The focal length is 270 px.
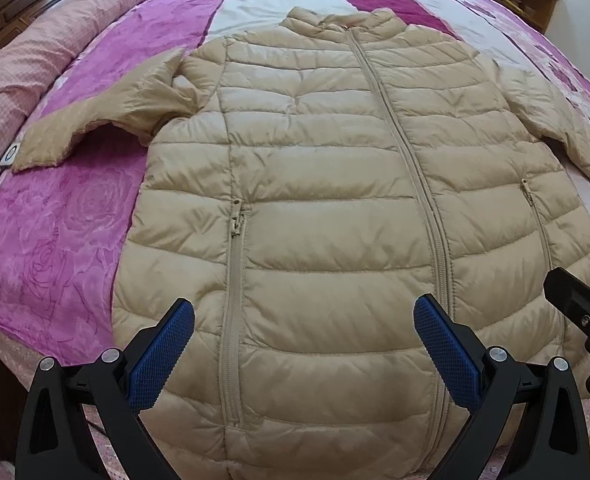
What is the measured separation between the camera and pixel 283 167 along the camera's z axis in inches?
7.20

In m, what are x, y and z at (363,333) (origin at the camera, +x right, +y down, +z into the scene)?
(0.037, 0.051, 0.136)

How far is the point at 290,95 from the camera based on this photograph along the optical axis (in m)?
0.23

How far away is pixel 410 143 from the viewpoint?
0.621 feet

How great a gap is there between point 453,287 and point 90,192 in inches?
12.73

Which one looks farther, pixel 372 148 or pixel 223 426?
pixel 372 148

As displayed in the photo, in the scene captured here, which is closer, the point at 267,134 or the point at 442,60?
the point at 267,134

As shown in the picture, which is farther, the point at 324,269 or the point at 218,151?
the point at 218,151

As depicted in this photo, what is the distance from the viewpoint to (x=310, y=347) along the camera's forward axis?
139 mm

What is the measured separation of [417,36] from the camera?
263mm

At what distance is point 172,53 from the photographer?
0.24 m

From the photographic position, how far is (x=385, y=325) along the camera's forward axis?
136 millimetres

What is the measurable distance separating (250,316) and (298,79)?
23.4 centimetres

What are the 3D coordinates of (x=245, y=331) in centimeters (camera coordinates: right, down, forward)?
(-3.0, 5.4, 14.9)

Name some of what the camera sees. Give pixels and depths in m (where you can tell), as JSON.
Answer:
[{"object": "rolled pink quilt", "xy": [15, 77]}, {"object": "beige quilted puffer jacket", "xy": [333, 191], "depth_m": 0.171}]

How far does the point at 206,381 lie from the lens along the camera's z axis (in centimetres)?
14.0

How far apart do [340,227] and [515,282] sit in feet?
0.42

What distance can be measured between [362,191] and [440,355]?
11.6cm
